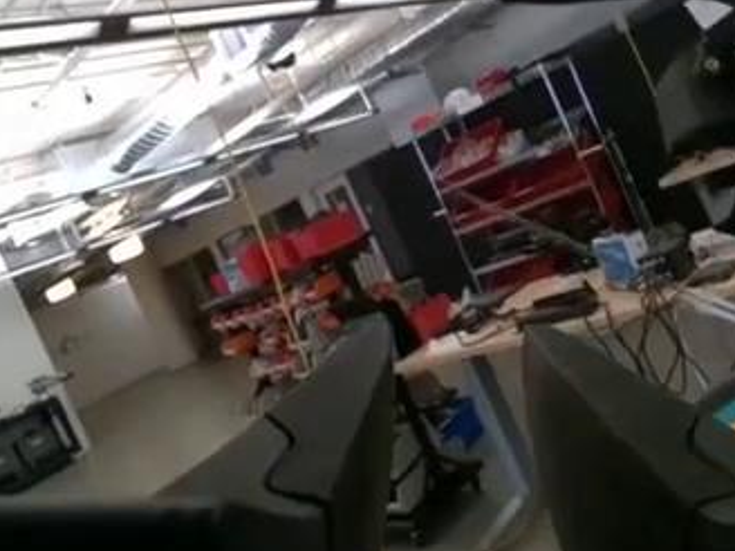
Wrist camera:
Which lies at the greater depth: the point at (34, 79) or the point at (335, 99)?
The point at (335, 99), I'd say.
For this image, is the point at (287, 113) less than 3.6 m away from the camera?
no
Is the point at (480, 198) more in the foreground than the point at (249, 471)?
no
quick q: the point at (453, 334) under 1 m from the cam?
no
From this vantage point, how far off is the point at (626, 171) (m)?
Somewhere near 4.51 m.
